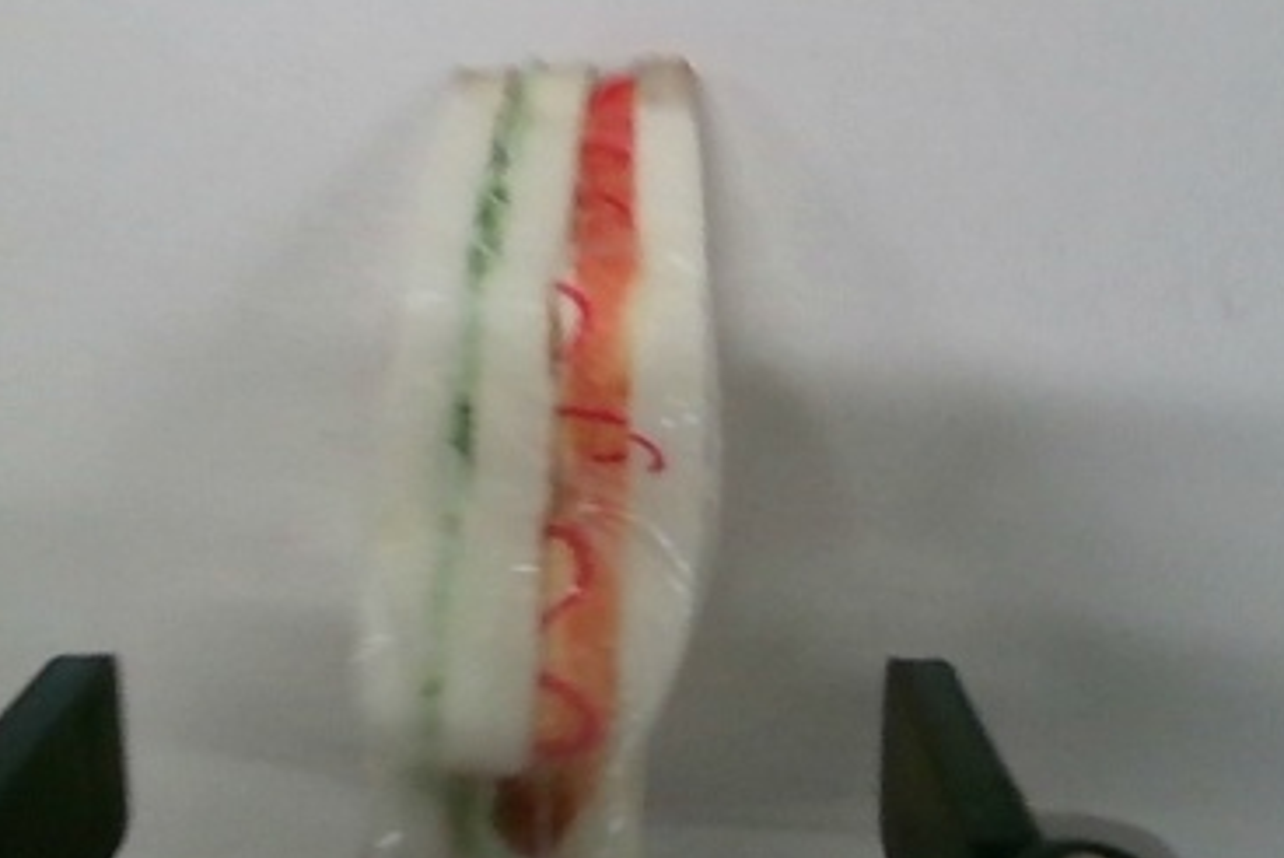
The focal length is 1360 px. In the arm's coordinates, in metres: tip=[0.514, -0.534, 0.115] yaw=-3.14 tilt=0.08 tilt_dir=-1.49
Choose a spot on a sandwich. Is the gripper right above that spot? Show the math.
Sandwich: at (537, 509)
Going straight down, the gripper lands at: (533, 579)
Gap right in the picture ~ 0.001 m
Gap up in the picture ~ 0.010 m
Picture right, in the arm's axes = (cos(yaw), sin(yaw)) = (cos(-3.14), sin(-3.14)) = (-1.000, -0.002)
Picture up, in the arm's axes = (-sin(yaw), cos(yaw)) = (0.002, -1.000)
Move = gap right * picture right + gap up * picture up = 0.001 * (-1.000, -0.002) + 0.010 * (0.002, -1.000) = (-0.001, -0.010) m
Goal = tip + move = (0.514, -0.534) + (-0.001, -0.010) = (0.513, -0.544) m
Distance to move = sqrt((-0.001)**2 + (-0.010)**2) = 0.010 m
Lined up (within 0.02 m)? 0.010 < 0.02, so yes
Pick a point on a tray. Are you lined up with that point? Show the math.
Tray: at (1166, 194)
Going straight down, the gripper lands at: (533, 579)
Gap right in the picture ~ 0.121 m
Gap up in the picture ~ 0.054 m
Picture right, in the arm's axes = (cos(yaw), sin(yaw)) = (cos(-3.14), sin(-3.14)) = (-1.000, -0.002)
Picture up, in the arm's axes = (-sin(yaw), cos(yaw)) = (0.002, -1.000)
Move = gap right * picture right + gap up * picture up = 0.121 * (-1.000, -0.002) + 0.054 * (0.002, -1.000) = (-0.121, -0.054) m
Goal = tip + move = (0.514, -0.534) + (-0.121, -0.054) = (0.393, -0.588) m
Distance to move = sqrt((-0.121)**2 + (-0.054)**2) = 0.133 m
Lined up (within 0.02 m)? 0.133 >= 0.02, so no
